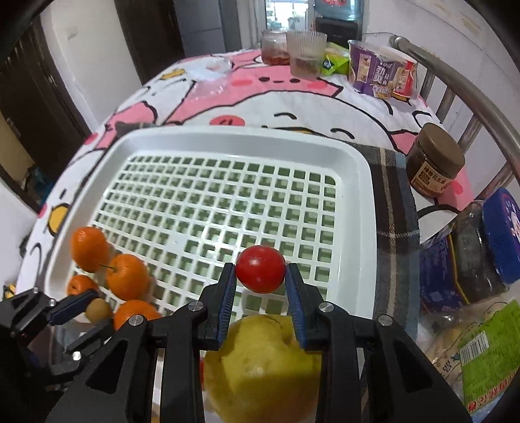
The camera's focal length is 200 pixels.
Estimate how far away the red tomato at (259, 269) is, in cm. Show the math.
Real size ≈ 2.8 cm
Endpoints: (252, 290), (268, 246)
Size in the image = sqrt((268 - 252)^2 + (290 - 246)^2) = 47 px
Depth = focal length * real size / size in the image = 200 * 2.8 / 47 = 11.9 cm
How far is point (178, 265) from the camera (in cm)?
15.4
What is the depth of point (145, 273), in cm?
13.4
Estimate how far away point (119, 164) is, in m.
0.220
